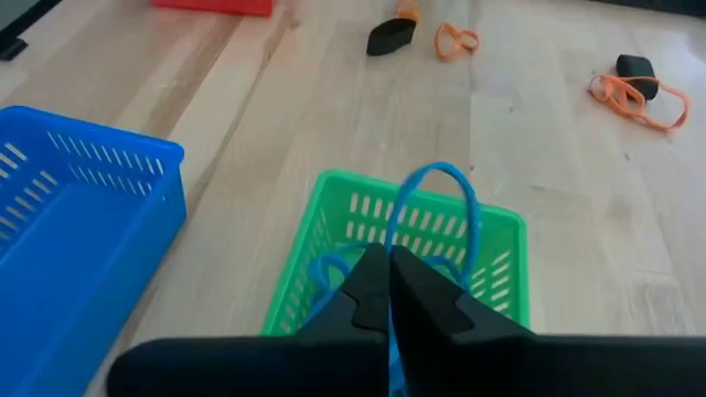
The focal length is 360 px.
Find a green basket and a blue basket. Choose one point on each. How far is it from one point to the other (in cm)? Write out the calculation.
Green basket: at (349, 207), depth: about 20.8 cm
Blue basket: at (94, 207), depth: about 23.4 cm
Offset across the image: about 16.8 cm
Depth offset = 23.4 - 20.8 = 2.6 cm
Straight-line distance = sqrt(offset across the image^2 + depth offset^2) = sqrt(16.8^2 + 2.6^2) = 17.0 cm
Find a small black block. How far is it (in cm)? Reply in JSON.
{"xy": [633, 66], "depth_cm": 34.1}
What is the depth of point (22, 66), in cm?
30.5
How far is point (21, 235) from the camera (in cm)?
21.9
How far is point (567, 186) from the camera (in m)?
0.28
